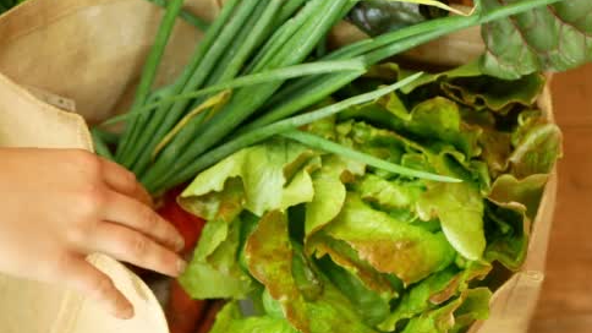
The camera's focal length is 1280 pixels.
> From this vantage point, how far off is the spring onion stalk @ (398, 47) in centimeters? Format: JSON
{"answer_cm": 76.0}
